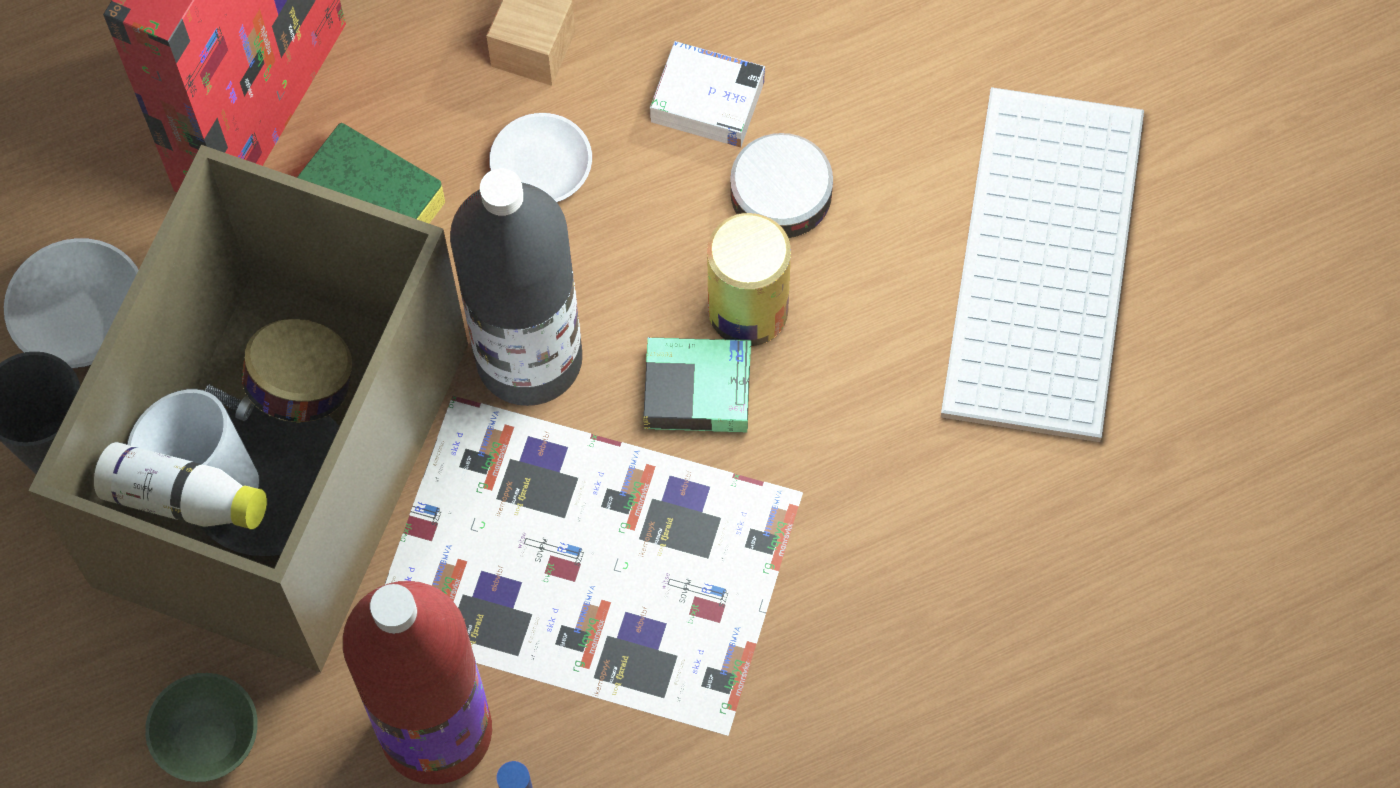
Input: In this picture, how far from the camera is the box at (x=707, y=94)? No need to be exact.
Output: 2.4 meters.
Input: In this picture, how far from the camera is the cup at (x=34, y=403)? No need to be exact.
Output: 2.3 meters.
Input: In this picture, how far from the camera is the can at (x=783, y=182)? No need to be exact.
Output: 2.4 meters.
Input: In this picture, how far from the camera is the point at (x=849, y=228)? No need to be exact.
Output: 2.4 meters.
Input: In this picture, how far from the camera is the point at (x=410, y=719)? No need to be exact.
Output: 2.1 meters.
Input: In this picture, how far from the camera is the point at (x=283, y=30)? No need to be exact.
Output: 2.4 meters.
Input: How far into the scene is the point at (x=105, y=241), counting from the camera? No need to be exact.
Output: 2.4 meters.
